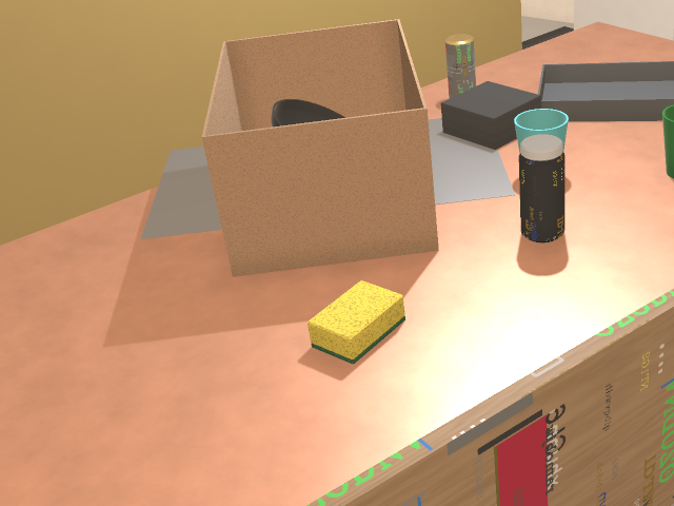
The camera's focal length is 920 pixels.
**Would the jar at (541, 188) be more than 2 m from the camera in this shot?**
no

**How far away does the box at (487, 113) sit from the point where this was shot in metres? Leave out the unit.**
1.58

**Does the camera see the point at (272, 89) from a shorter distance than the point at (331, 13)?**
yes

